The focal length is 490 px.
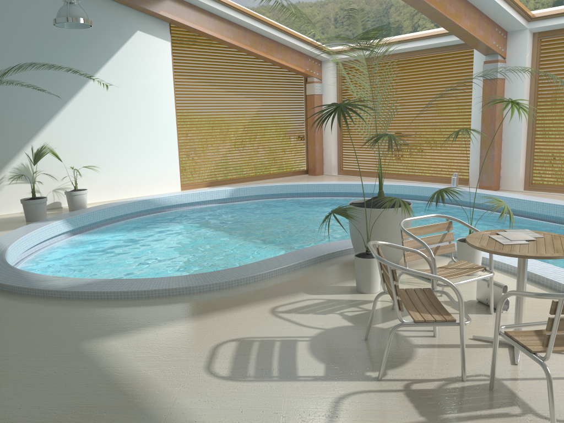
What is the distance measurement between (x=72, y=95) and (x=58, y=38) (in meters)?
1.04

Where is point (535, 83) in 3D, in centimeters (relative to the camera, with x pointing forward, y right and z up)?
(932, 483, 244)

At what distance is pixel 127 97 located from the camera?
1006cm

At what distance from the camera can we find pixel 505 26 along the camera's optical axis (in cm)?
911

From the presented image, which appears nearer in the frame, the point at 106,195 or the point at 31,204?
the point at 31,204

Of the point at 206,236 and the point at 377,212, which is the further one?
the point at 206,236

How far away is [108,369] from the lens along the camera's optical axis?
3.13 metres

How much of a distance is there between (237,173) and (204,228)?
1044 centimetres

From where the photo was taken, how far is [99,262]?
6.54 m

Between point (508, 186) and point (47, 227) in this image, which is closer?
point (47, 227)

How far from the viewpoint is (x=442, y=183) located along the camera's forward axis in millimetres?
11124

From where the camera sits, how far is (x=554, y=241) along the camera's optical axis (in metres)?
3.11

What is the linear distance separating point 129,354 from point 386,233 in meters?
2.69

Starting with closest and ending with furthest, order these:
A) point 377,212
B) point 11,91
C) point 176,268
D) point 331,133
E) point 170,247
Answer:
point 377,212
point 176,268
point 170,247
point 11,91
point 331,133

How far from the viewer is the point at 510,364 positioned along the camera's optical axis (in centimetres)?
302

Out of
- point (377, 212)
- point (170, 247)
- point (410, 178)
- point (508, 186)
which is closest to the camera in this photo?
point (377, 212)

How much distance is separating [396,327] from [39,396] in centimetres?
211

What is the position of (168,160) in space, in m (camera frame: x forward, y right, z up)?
(10.83, -2.52, 1.14)

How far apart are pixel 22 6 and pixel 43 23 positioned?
41cm

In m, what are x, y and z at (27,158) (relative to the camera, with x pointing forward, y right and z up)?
(8.98, -4.67, 0.97)

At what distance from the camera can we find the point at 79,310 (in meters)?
4.15

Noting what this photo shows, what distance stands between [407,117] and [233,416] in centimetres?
1040

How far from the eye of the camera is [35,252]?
714 centimetres
